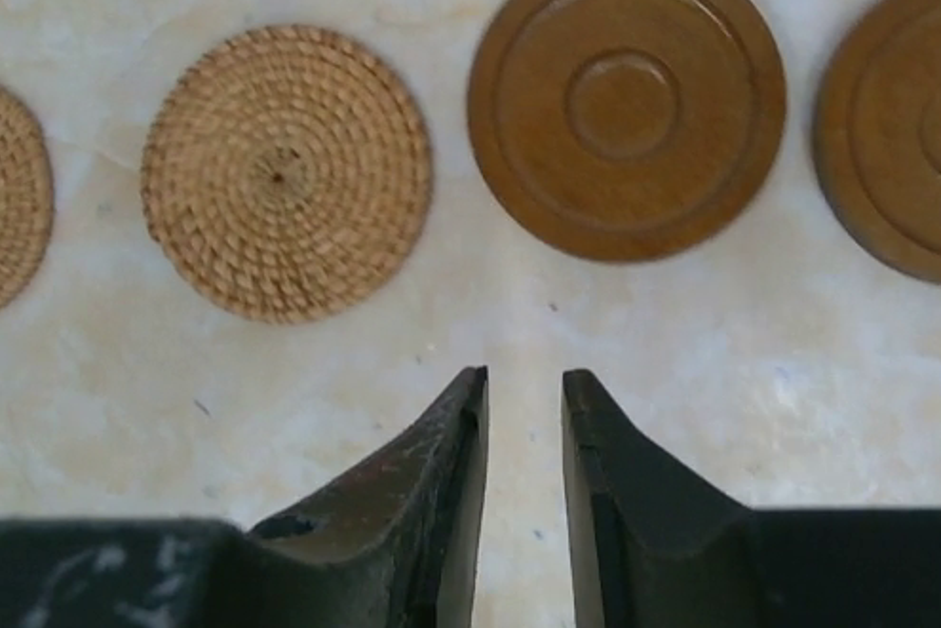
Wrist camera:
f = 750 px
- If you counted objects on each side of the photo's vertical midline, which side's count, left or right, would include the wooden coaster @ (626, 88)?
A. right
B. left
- A.
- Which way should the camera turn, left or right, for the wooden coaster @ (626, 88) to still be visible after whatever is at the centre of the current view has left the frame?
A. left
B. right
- B.
